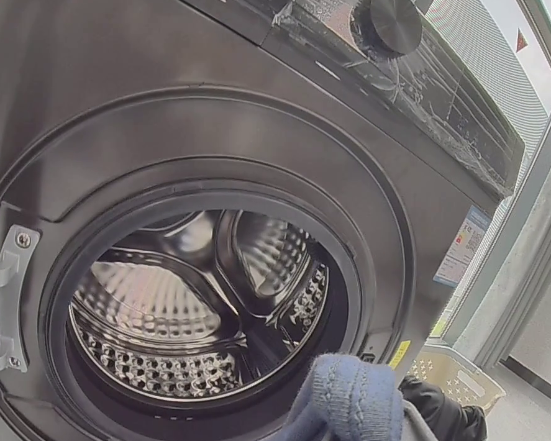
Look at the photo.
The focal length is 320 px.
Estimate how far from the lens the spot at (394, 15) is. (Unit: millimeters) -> 227 mm.
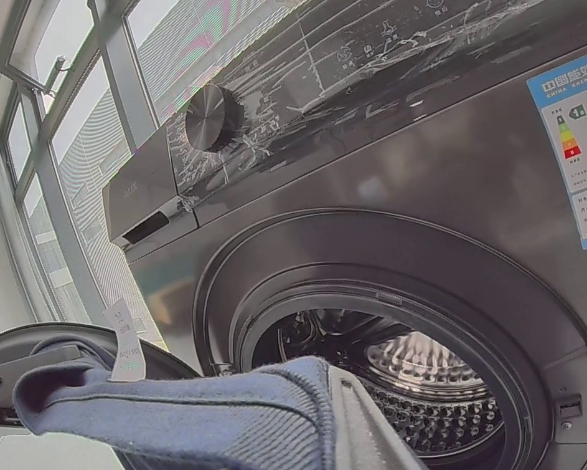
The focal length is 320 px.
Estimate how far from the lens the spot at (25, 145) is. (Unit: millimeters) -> 2544 mm.
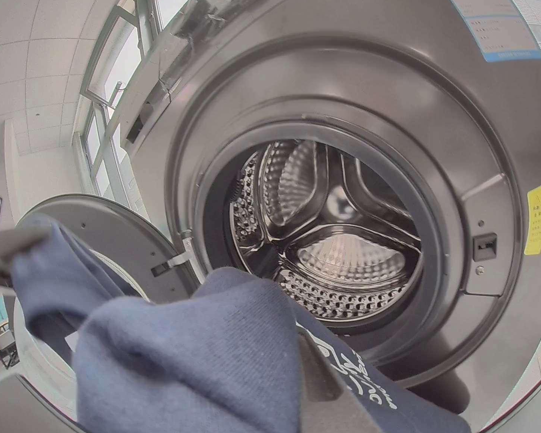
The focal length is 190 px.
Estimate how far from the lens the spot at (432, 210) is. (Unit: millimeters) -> 123 mm.
